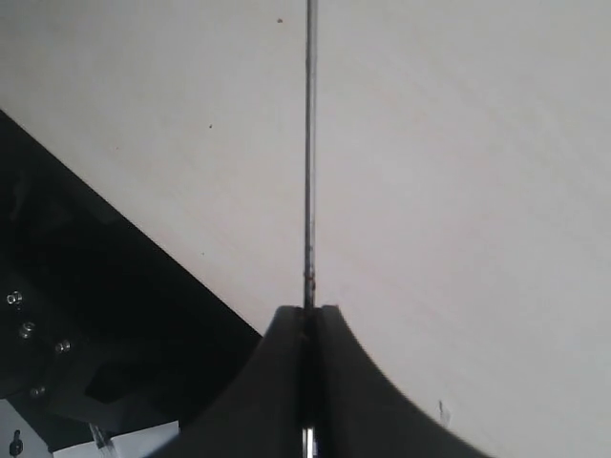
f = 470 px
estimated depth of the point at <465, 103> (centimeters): 25
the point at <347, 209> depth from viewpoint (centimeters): 27
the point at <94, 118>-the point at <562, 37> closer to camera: point at <562, 37>
